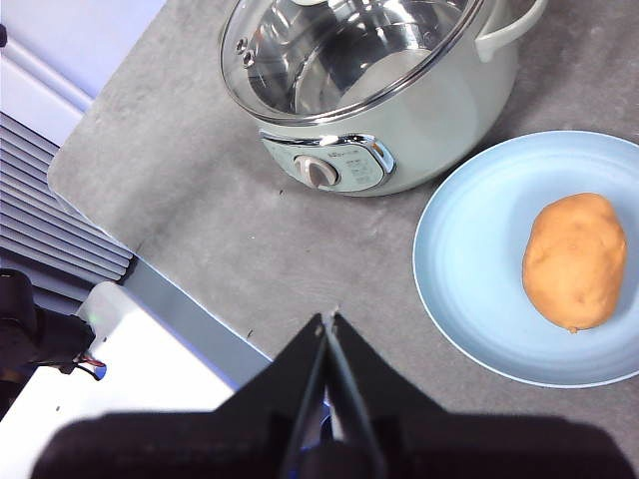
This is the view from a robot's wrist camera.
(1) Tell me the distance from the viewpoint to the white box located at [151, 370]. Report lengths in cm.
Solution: Relative to the camera, the white box located at [151, 370] sits at a depth of 51 cm.
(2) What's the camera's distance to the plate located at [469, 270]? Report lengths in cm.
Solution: From the viewpoint of this photo, the plate located at [469, 270] is 38 cm away.
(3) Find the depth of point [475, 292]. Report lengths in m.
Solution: Point [475, 292] is at a depth of 0.37 m.
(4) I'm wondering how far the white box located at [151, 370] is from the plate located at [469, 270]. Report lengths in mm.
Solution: The real-world distance between the plate located at [469, 270] and the white box located at [151, 370] is approximately 368 mm.
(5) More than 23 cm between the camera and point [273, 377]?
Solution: nope
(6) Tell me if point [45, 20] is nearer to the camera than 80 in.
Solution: yep
